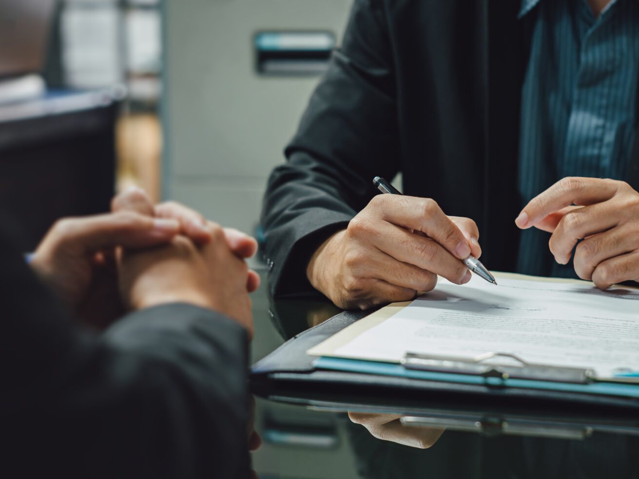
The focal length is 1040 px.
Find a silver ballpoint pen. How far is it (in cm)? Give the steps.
Location: (467, 260)
Edges: (374, 178), (497, 285)
Size in the image = sqrt((497 - 374)^2 + (285 - 178)^2) = 163 px
Real size ≈ 11.1 cm
Distance from the camera = focal length * real size / size in the image = 1040 * 11.1 / 163 = 70.8 cm
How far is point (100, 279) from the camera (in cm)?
49.5
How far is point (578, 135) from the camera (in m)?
0.959
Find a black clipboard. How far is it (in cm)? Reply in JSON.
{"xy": [323, 383], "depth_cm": 54.1}
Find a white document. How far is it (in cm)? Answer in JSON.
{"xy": [545, 328], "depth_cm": 59.7}
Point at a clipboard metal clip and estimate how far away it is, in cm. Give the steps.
Location: (496, 367)
Edges: (402, 358), (595, 376)
Size in the image = sqrt((595 - 402)^2 + (376 - 358)^2) = 194 px
Real size ≈ 9.7 cm
Distance from the camera = focal length * real size / size in the image = 1040 * 9.7 / 194 = 52.0 cm
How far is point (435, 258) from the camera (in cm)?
67.6
